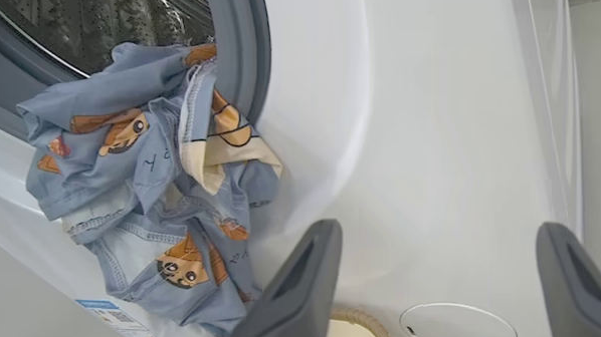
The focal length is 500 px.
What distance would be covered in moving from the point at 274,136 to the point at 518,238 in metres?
0.176

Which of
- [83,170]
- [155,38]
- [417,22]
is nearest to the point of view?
[417,22]

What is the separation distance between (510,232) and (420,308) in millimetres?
131

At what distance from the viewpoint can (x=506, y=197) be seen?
0.279 metres

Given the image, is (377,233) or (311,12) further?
(377,233)

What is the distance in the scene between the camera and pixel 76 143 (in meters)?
0.359

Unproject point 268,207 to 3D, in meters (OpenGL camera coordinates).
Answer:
(-0.022, -0.030, -0.395)

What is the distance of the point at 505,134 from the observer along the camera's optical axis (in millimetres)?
248

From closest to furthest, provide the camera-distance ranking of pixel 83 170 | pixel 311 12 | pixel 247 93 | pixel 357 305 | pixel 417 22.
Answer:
pixel 417 22
pixel 311 12
pixel 247 93
pixel 83 170
pixel 357 305

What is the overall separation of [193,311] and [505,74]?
285 millimetres

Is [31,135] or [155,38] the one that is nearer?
[31,135]

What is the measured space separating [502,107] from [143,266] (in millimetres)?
282

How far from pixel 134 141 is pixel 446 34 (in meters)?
0.221

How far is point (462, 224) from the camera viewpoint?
0.309 meters

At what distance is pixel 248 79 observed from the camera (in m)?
0.312

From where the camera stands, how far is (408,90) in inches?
9.95

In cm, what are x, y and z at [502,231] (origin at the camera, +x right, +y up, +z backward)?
(12.9, -4.2, -30.1)

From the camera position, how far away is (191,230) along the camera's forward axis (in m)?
0.377

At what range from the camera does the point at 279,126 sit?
13.27 inches

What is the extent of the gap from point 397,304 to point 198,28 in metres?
0.407

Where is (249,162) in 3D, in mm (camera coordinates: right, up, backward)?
(-32, 3, -346)

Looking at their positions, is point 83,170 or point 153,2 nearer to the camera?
point 83,170

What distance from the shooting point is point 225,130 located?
33.1 cm
